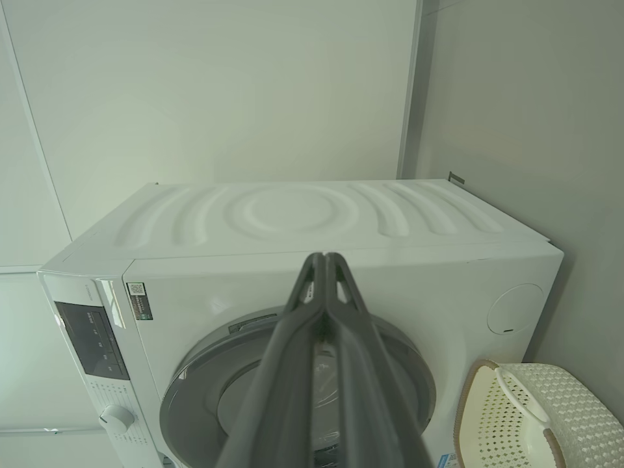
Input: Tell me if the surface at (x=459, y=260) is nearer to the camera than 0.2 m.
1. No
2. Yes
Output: 1.
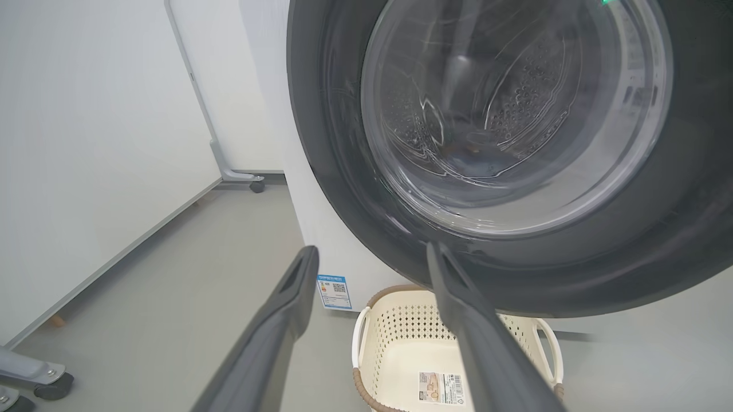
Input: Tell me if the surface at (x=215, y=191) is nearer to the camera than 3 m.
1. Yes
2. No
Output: 1.
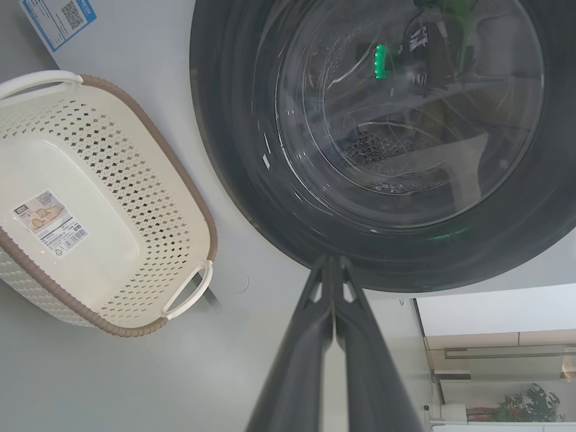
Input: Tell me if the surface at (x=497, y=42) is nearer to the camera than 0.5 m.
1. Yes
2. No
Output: 1.
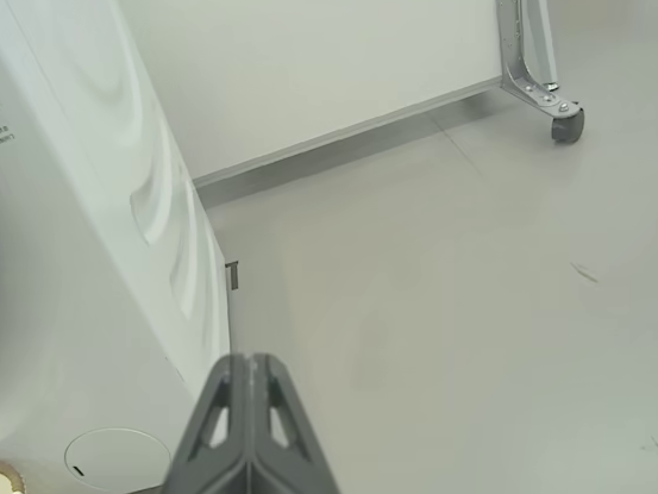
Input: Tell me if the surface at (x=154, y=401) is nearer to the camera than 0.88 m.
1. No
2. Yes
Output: 2.
